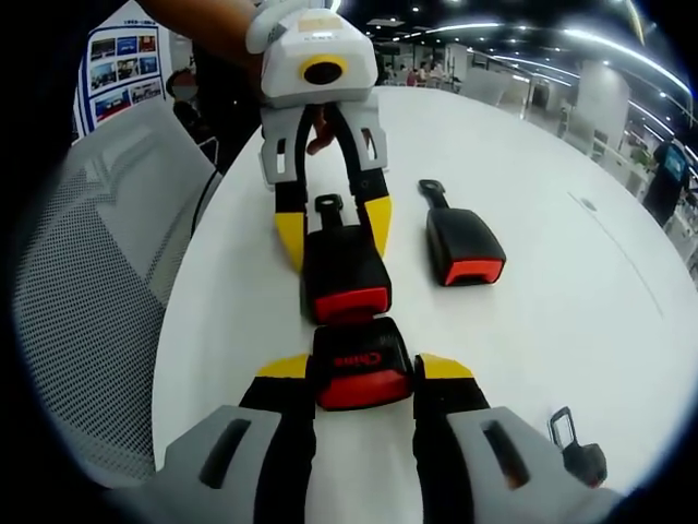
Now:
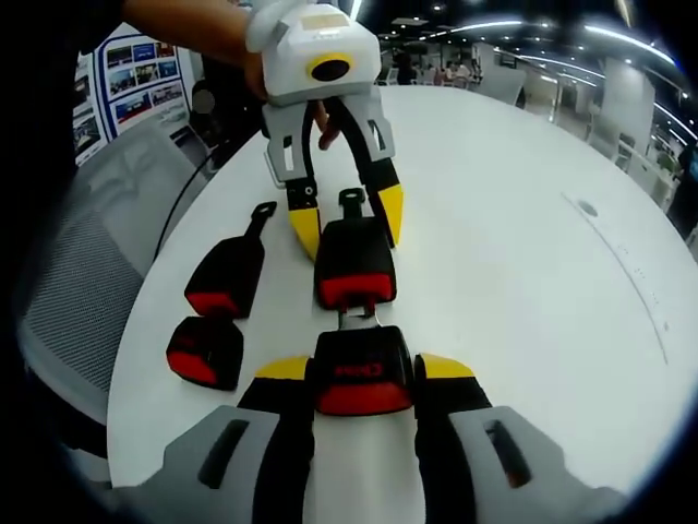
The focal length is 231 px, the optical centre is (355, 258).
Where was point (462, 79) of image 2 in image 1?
[436, 79]
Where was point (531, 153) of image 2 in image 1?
[531, 154]
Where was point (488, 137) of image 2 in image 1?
[492, 139]
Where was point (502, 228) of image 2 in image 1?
[540, 218]
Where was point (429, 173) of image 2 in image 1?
[468, 170]
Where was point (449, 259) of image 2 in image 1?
[520, 242]
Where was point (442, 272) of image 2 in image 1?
[520, 252]
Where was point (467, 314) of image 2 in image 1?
[546, 281]
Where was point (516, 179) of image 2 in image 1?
[531, 178]
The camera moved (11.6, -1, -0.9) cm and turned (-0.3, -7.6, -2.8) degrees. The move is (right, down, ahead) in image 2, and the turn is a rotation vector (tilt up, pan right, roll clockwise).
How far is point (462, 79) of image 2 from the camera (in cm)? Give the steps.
Same point in image 1: (436, 79)
Lens distortion: too large to triangulate
Depth by eye ≈ 329.1 cm
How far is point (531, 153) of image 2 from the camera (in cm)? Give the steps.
Same point in image 1: (531, 154)
Lens distortion: too large to triangulate
Depth by eye ≈ 35.1 cm
